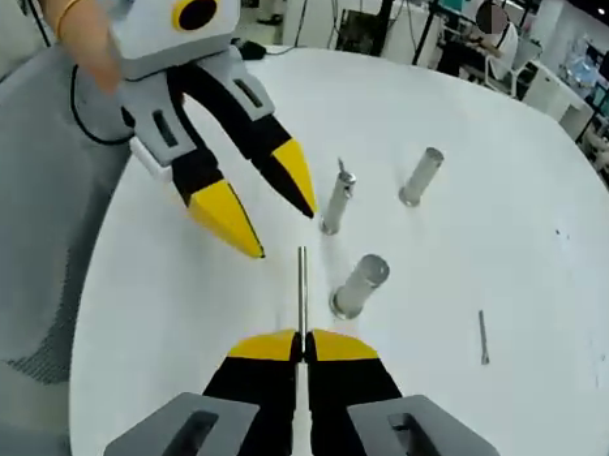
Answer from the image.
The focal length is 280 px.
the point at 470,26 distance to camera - 1.473 m
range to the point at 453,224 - 0.267 m
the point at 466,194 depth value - 0.298 m
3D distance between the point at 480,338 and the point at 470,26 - 2.431 m
